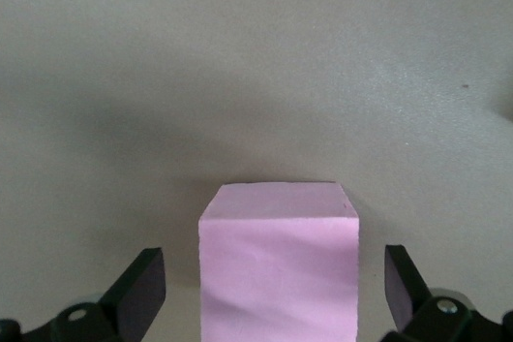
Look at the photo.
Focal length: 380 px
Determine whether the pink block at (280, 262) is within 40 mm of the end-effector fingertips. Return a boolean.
True
